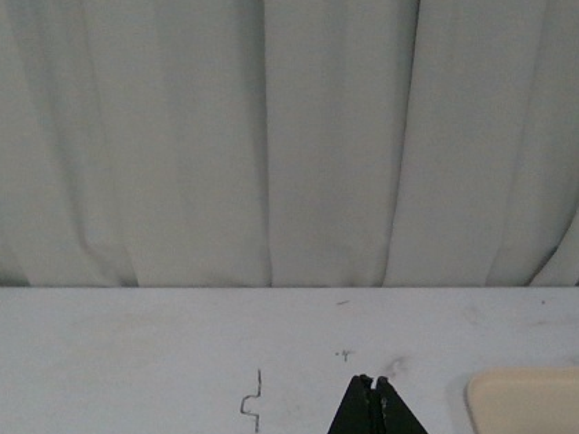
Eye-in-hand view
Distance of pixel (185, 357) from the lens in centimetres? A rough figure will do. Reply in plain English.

About 50 cm from the camera.

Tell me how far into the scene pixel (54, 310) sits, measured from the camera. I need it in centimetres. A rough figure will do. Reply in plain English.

Depth: 57 cm.

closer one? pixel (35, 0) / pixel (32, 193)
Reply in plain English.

Pixel (35, 0) is closer.

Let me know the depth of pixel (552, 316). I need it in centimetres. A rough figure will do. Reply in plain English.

Estimated at 54 cm.

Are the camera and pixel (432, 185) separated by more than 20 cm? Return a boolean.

True

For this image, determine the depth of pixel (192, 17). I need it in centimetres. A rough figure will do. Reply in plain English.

Looks like 44 cm.

